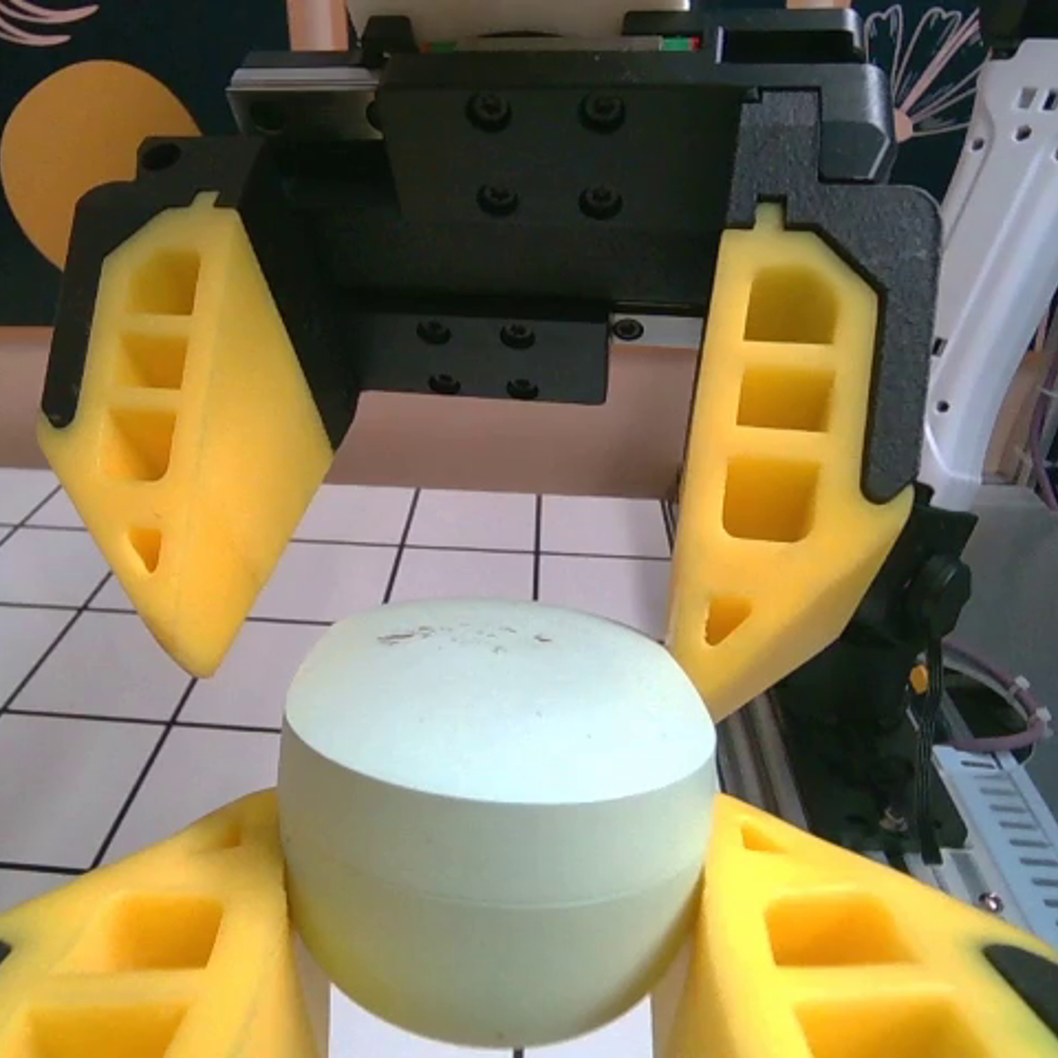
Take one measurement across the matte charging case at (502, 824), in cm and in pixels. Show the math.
True size ≈ 3.5 cm
Opposite edges: (281, 824), (708, 824)
Apparent size = 708 − 281 = 427 px
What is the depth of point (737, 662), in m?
0.100
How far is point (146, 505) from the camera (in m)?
0.115
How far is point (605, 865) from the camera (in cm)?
6.4
